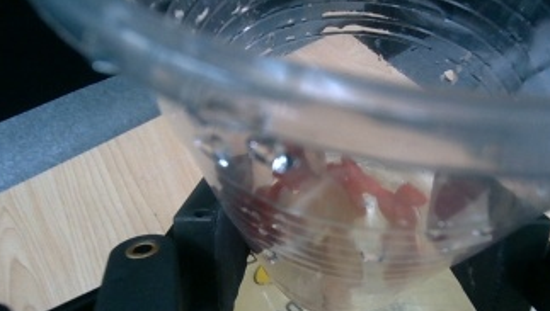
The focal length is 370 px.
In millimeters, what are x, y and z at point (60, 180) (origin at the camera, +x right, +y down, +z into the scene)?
(-242, 29, 439)

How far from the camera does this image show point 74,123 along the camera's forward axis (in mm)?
1170

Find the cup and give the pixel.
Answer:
(355,133)

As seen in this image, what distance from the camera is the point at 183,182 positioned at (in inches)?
16.32

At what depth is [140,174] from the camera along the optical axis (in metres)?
0.429

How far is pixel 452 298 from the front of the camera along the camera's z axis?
0.973 feet

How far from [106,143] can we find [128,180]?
7.2cm

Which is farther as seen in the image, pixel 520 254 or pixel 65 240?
pixel 65 240

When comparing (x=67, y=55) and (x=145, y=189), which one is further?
(x=67, y=55)

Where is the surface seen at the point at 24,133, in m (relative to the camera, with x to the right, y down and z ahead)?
(-0.739, -0.065, 1.160)

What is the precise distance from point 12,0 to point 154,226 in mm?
951

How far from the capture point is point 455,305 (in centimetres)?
29.3

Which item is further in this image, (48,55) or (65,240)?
(48,55)

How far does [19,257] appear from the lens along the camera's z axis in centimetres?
38.3

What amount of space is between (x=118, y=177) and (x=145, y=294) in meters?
0.405

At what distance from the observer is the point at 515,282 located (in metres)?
0.068

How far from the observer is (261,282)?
12.75 inches

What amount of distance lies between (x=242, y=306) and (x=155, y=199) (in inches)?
6.18
